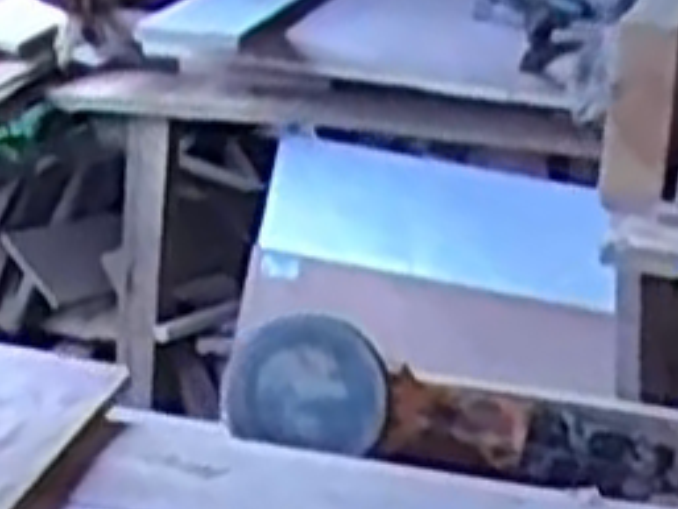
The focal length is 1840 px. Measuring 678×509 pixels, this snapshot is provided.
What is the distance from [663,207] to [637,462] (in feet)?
1.011

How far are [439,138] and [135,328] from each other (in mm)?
544

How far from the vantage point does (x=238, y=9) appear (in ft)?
8.337

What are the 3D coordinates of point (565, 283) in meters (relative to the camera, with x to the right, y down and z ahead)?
(0.353, 0.045, 2.924)

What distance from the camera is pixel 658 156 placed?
5.045 feet

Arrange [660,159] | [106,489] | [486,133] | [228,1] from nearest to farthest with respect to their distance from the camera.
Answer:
1. [106,489]
2. [660,159]
3. [228,1]
4. [486,133]

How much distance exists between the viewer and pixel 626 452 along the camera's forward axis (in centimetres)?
126.7

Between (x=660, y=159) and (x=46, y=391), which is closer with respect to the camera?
(x=46, y=391)

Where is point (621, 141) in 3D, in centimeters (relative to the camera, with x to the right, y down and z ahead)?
(22.9, -9.3, 152.9)

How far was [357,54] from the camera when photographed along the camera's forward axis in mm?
2642

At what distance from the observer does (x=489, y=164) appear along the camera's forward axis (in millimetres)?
2899

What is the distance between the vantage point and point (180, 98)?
2720mm

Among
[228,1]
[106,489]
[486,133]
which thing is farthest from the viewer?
[486,133]

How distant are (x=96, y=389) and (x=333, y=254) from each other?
1652 mm

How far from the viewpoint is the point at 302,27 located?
2.560 meters

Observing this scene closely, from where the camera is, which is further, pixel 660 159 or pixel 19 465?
pixel 660 159

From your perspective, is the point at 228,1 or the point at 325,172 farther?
the point at 325,172

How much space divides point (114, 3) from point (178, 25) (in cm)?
31.0

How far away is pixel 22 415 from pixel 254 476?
151 millimetres

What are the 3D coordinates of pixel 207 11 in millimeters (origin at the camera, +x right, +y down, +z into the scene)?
(-182, -336, 2543)

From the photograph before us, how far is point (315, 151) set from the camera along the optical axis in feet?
9.546

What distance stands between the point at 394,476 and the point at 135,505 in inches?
6.59

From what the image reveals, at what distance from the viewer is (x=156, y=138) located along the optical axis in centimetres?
290.8
